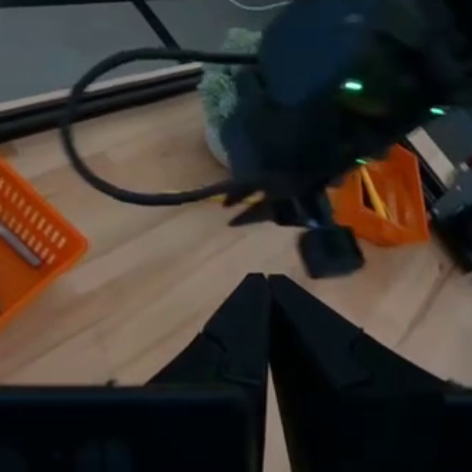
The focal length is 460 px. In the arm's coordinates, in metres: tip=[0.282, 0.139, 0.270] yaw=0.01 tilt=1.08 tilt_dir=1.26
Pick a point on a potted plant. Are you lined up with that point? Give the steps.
Potted plant: at (216, 100)
Going straight down, the gripper lands at: (36, 468)
Gap right in the image ≈ 0.077 m
Gap up in the image ≈ 0.318 m
Image right, in the arm's axes = (cos(yaw), sin(yaw)) = (cos(0.01), sin(0.01)) = (1.000, 0.010)
Image up, in the arm's axes = (-sin(yaw), cos(yaw)) = (-0.010, 1.000)
Move = gap right * image right + gap up * image up = 0.077 * (1.000, 0.010) + 0.318 * (-0.010, 1.000) = (0.074, 0.319) m
Target = tip + move = (0.282, 0.139) + (0.074, 0.319) = (0.356, 0.458) m
Length of the move = sqrt(0.074^2 + 0.319^2) = 0.327 m
Lined up (within 0.02 m)? 0.327 >= 0.02, so no
